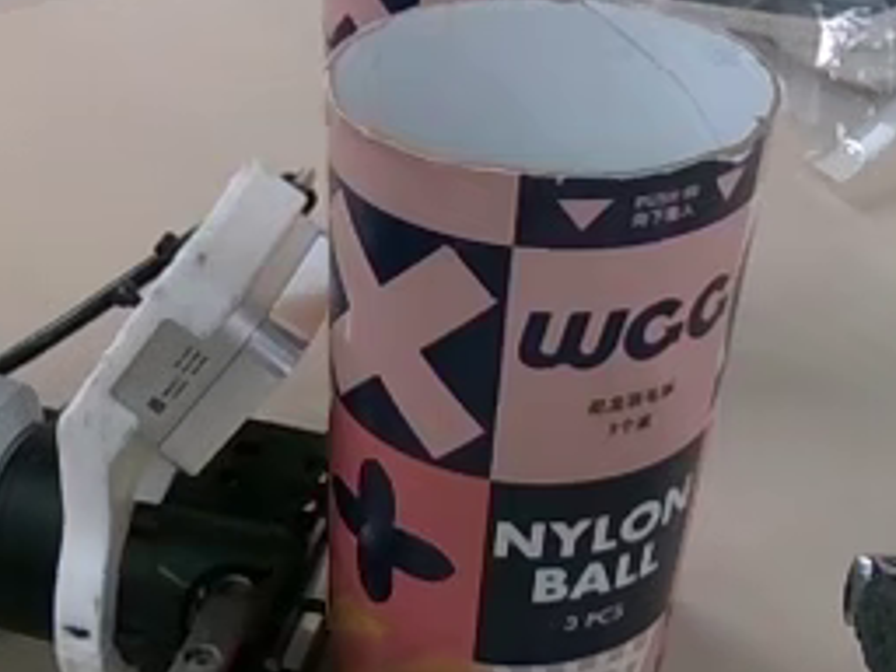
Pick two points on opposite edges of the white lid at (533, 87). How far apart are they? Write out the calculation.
Actual span ≈ 6.6 cm
Edges: (334, 87), (775, 87)
Apparent span = 775 - 334 = 441 px
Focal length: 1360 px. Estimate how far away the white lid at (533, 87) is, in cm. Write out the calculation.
Distance from the camera = focal length · actual span / apparent span = 1360 · 6.6 / 441 = 20.4 cm
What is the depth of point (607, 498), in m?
0.221
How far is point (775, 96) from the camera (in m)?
0.199
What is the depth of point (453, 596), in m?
0.235
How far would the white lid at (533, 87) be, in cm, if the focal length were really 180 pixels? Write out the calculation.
Distance from the camera = focal length · actual span / apparent span = 180 · 6.6 / 441 = 2.7 cm
